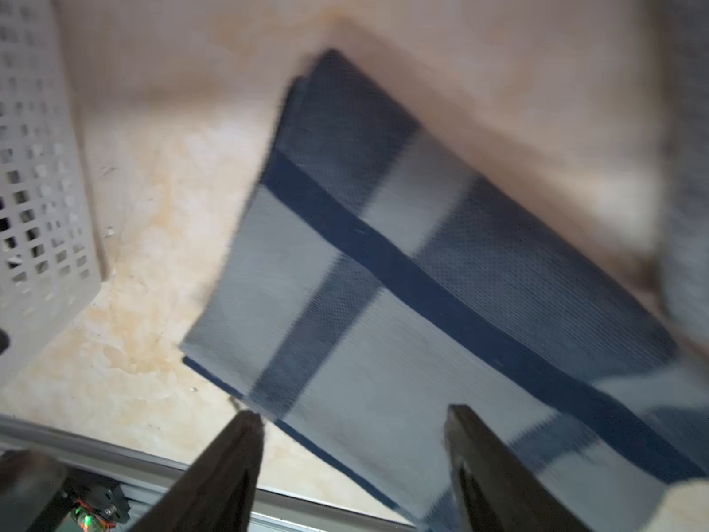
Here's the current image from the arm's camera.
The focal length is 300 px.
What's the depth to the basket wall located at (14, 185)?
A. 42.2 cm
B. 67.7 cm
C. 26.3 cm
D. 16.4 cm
D

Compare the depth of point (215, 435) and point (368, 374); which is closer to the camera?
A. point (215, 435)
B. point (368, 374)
B

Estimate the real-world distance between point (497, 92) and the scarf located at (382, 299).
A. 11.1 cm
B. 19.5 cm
A

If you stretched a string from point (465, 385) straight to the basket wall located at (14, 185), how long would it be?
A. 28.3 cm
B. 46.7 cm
A

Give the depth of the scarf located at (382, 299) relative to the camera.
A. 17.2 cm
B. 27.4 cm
A

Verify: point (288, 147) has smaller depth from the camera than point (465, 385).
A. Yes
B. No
A

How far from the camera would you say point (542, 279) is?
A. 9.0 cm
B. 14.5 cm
B

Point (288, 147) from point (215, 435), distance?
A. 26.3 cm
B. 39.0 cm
A

